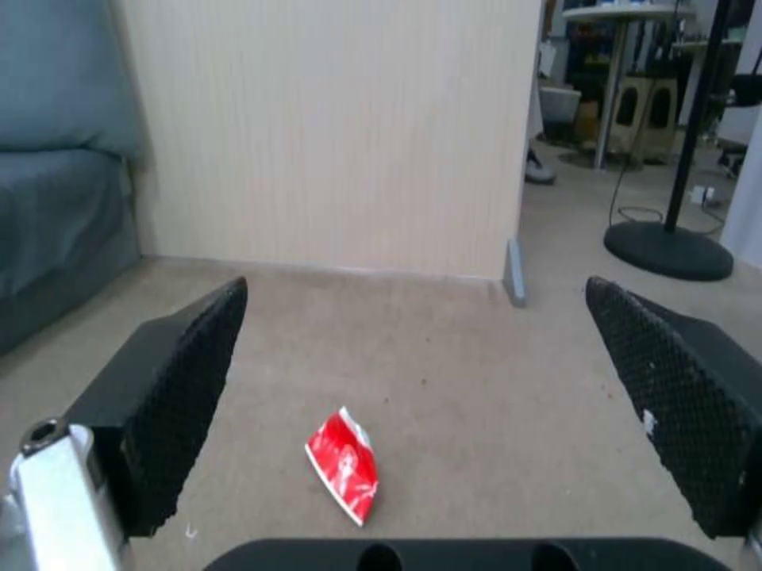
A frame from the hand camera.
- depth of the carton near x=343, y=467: 0.60 m
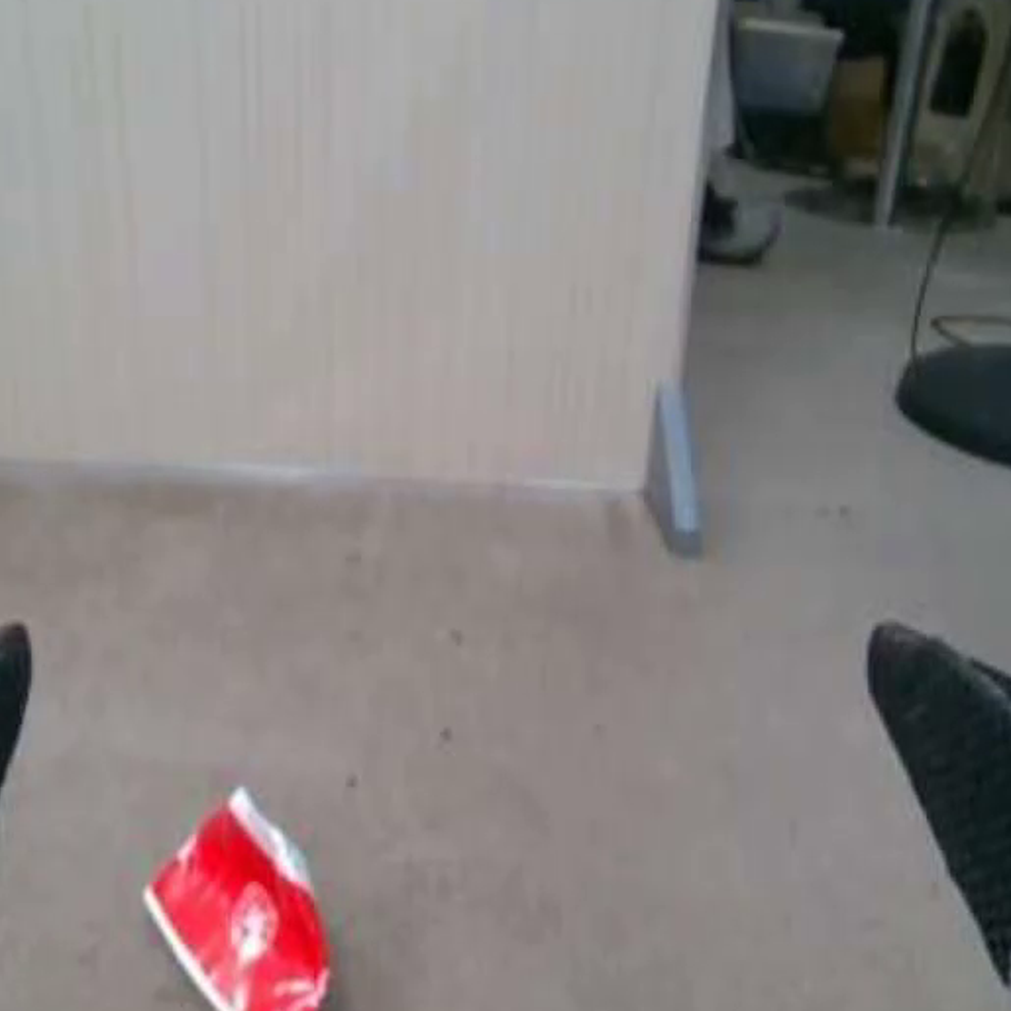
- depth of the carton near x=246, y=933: 0.60 m
